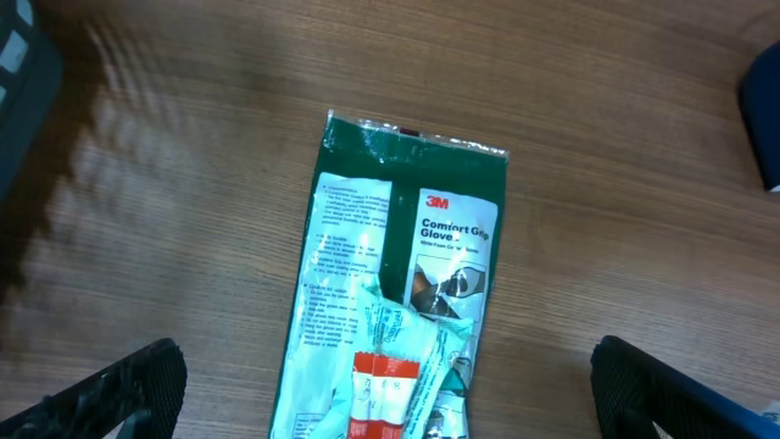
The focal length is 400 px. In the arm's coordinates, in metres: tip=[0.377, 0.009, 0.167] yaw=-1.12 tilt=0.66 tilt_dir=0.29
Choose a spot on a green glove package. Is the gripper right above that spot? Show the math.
Green glove package: pixel (407, 200)
Going straight down, the gripper lands at: (360, 323)
Gap right in the picture ≈ 0.033 m
Gap up in the picture ≈ 0.081 m
Picture right, in the arm's axes = (cos(yaw), sin(yaw)) = (cos(-1.12), sin(-1.12)) = (0.436, -0.900)
Picture up, in the arm's axes = (-sin(yaw), cos(yaw)) = (0.900, 0.436)
Move = gap right * picture right + gap up * picture up = 0.033 * (0.436, -0.900) + 0.081 * (0.900, 0.436) = (0.087, 0.006) m
Goal = tip + move = (0.377, 0.009) + (0.087, 0.006) = (0.464, 0.015) m
Length of the move = sqrt(0.087^2 + 0.006^2) = 0.087 m
Lined up (within 0.02 m)? 0.087 >= 0.02, so no
